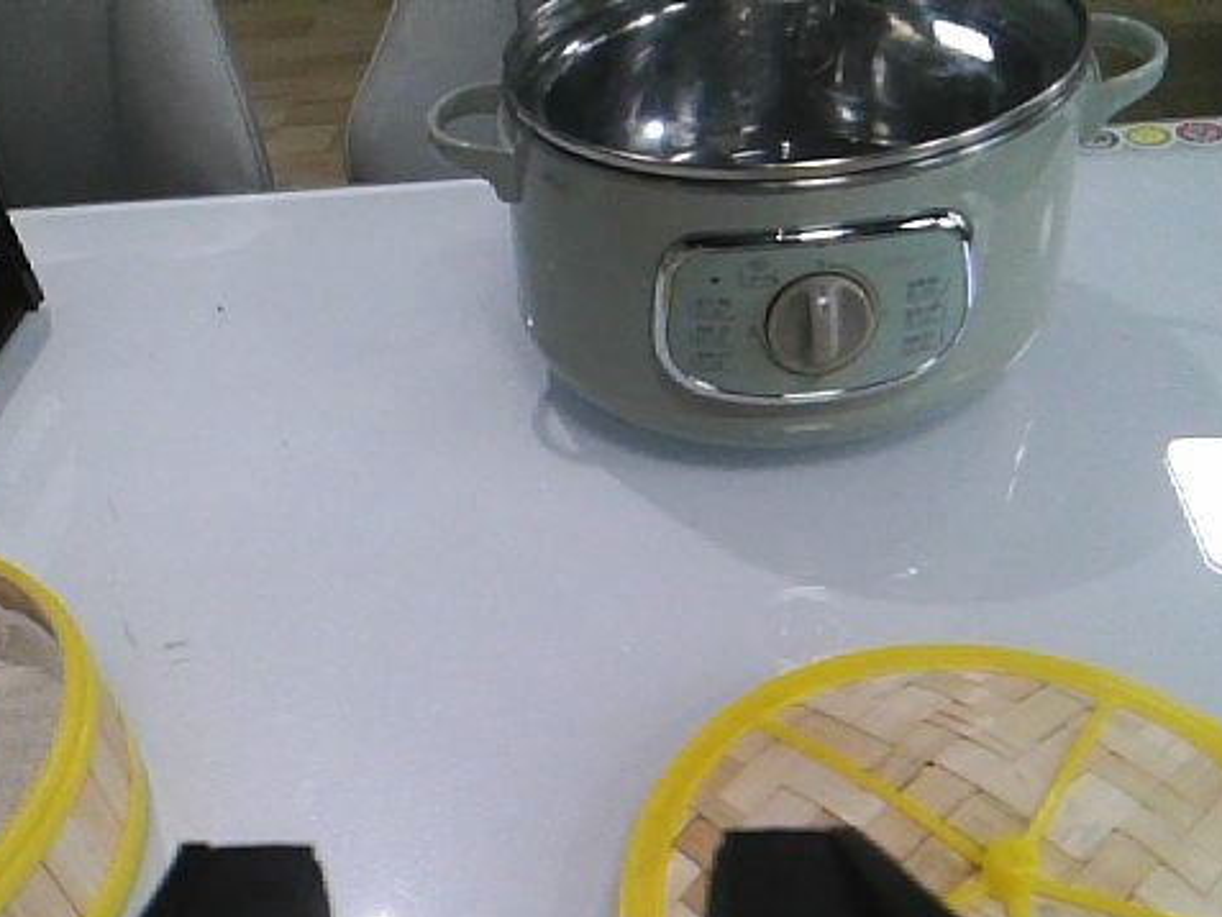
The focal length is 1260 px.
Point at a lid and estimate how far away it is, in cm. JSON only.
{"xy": [669, 88], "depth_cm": 59.0}
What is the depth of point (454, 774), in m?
0.461
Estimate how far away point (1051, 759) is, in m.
0.396
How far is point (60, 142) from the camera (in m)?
0.939
